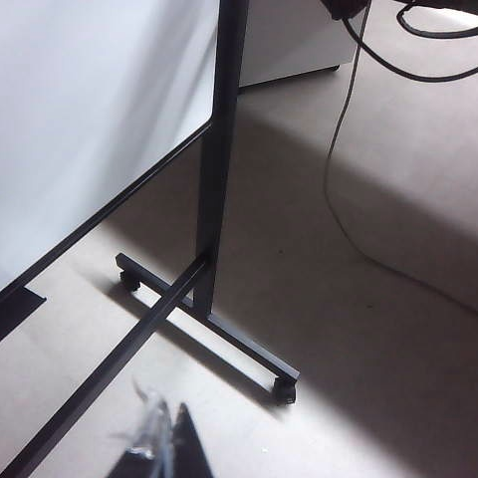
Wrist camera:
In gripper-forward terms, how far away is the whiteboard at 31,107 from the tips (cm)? 27.2
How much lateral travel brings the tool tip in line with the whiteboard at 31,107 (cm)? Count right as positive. -12.7
